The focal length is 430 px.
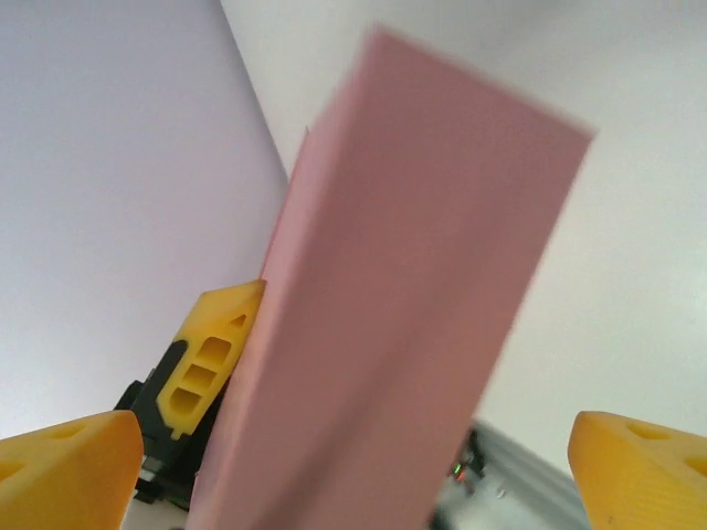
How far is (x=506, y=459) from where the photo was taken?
42.8 centimetres

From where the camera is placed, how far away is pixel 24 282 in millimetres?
676

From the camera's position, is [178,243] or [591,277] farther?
[178,243]

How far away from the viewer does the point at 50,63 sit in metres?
0.668

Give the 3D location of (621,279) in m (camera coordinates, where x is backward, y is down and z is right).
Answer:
(-0.219, 0.008, 0.136)

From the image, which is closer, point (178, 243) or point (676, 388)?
point (676, 388)

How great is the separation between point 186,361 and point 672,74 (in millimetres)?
221

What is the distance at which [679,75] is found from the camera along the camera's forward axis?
0.163 metres

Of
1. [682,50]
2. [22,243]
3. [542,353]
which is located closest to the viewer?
[682,50]

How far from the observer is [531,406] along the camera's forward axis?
0.344 m

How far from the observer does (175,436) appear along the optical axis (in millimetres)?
174

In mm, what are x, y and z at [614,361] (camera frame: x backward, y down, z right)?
(-245, 56, 148)

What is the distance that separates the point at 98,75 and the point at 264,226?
35.9 centimetres

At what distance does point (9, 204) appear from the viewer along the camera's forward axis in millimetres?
663

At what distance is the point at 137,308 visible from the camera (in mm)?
735

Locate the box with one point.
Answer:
[409, 298]

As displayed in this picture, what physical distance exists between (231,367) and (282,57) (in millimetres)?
501

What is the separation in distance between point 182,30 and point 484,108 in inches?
32.23
